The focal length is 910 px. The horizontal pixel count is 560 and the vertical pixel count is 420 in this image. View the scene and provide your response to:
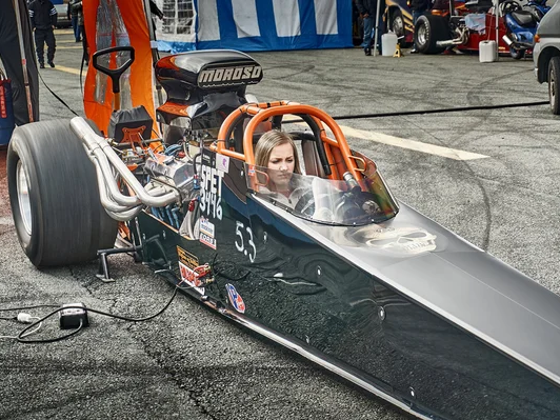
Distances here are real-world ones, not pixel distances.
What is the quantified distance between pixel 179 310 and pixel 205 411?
137cm

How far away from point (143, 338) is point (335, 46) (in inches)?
758

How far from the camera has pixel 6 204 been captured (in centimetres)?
820

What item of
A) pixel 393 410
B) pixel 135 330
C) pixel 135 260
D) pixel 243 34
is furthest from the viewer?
pixel 243 34

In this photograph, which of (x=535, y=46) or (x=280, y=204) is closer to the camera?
(x=280, y=204)

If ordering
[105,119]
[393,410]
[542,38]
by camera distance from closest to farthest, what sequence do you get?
[393,410], [105,119], [542,38]

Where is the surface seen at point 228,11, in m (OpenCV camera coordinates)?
(-1.22, -4.74, 21.65)

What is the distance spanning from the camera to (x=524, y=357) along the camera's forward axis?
3.39m

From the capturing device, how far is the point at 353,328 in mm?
3997

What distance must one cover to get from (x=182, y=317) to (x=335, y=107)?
840 centimetres

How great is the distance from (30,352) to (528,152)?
643 cm

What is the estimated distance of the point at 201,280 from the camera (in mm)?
5211

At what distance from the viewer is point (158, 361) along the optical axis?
4.66 meters

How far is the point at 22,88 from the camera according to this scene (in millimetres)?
11429

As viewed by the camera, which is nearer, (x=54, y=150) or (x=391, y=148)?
(x=54, y=150)

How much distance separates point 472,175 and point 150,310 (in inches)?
170

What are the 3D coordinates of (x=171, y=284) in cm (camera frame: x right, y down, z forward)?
(-70, 48, 581)

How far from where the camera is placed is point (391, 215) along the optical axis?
4.47 metres

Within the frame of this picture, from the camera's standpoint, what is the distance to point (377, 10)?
65.3 ft

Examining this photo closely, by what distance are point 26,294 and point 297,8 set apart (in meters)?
17.7

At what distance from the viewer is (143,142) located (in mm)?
6396

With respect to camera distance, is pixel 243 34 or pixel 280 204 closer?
pixel 280 204

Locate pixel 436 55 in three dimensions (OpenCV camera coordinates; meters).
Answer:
(3.56, -3.53, 20.69)
